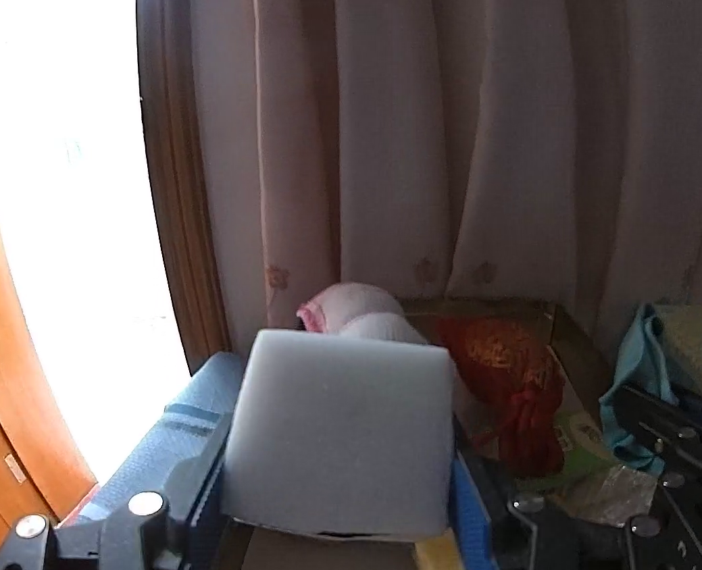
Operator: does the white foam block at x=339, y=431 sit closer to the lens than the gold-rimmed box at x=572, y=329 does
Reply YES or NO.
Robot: YES
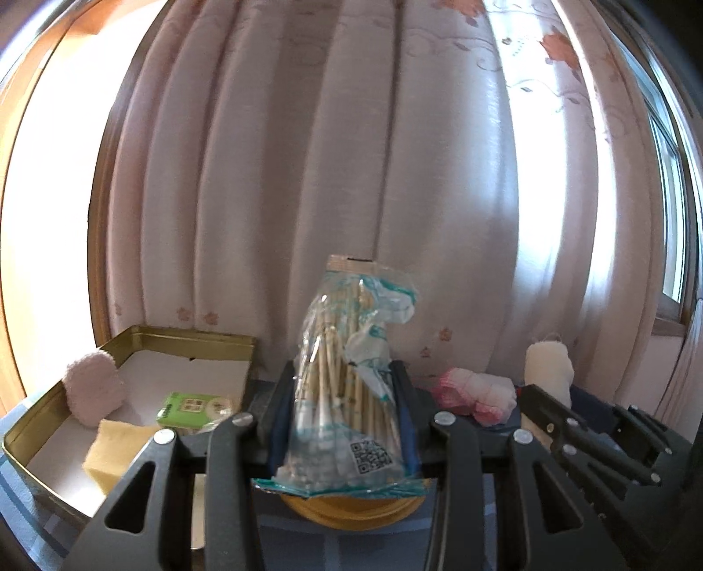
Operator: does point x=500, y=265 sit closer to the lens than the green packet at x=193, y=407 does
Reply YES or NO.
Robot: NO
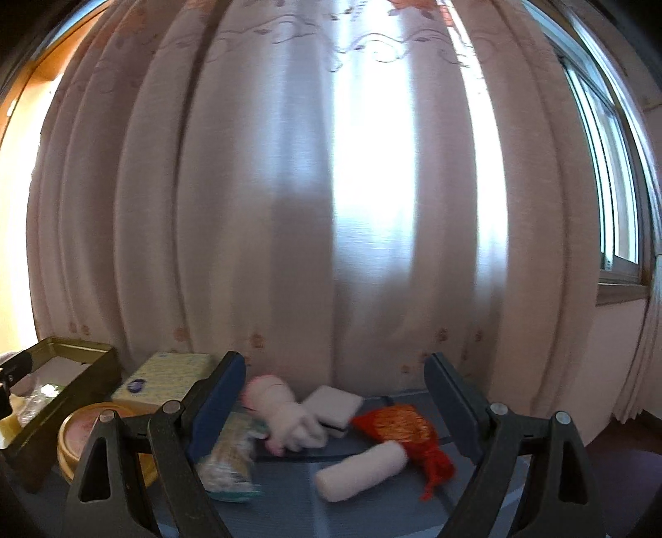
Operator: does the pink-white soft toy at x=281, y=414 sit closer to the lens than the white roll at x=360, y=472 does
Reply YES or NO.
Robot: NO
